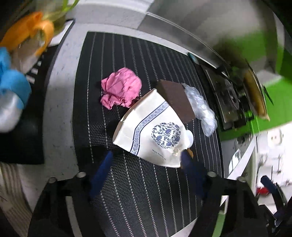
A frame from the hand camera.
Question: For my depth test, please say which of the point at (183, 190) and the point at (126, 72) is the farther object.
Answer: The point at (183, 190)

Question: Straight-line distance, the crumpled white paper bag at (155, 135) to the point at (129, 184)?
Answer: 2.9 inches

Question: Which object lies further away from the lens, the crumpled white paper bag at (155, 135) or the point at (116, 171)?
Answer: The crumpled white paper bag at (155, 135)

